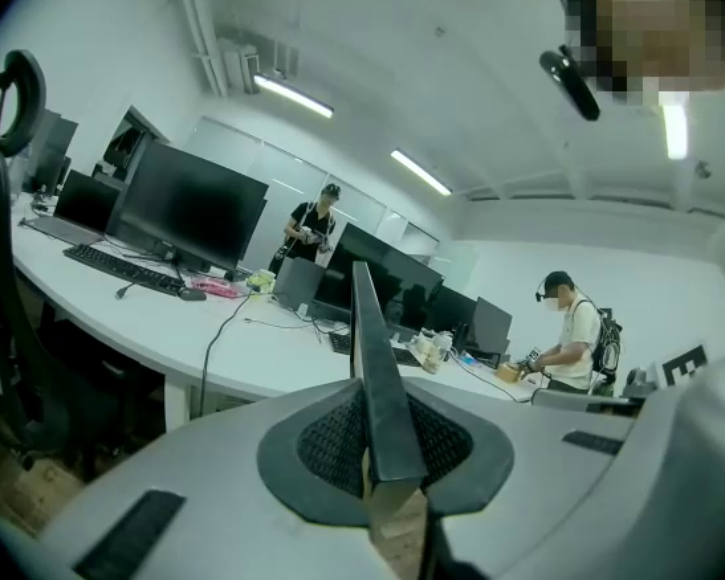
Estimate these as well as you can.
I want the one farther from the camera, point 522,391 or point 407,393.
point 522,391
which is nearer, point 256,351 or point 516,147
point 256,351
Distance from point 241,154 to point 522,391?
approximately 4.339 metres
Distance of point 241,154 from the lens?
approximately 2.544 metres
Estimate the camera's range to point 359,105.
approximately 2.553 metres
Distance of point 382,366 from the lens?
approximately 0.101 metres
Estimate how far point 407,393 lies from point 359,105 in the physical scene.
approximately 3.956 metres
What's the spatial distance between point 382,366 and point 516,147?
approximately 3.564 metres
